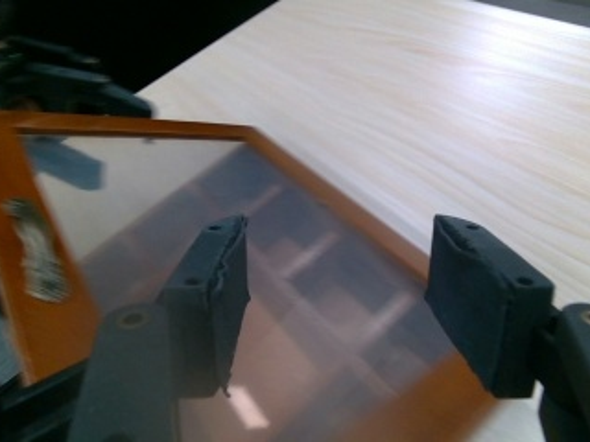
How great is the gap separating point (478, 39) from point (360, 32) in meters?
0.140

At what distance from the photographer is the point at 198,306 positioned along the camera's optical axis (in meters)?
0.067

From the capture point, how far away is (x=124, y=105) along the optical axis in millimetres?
288

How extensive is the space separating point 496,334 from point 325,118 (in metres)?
0.361

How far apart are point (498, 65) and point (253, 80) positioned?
0.894 feet

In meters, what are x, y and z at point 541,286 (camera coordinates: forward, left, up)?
(0.068, -0.042, -0.011)

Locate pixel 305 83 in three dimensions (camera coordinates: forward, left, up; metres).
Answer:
(0.458, -0.012, 0.157)

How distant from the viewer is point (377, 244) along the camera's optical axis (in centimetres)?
28.1

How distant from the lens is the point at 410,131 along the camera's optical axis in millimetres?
371

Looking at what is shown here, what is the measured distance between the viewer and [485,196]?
309mm

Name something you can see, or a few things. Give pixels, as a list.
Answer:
- blurred pane [144, 203]

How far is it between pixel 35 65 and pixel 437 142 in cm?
31.5

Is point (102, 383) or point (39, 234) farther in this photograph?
point (39, 234)

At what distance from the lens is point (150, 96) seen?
530mm

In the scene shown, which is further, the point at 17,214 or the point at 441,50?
the point at 441,50

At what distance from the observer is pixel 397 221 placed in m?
0.317

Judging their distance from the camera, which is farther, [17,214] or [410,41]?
[410,41]

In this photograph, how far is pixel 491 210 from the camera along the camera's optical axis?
300 millimetres
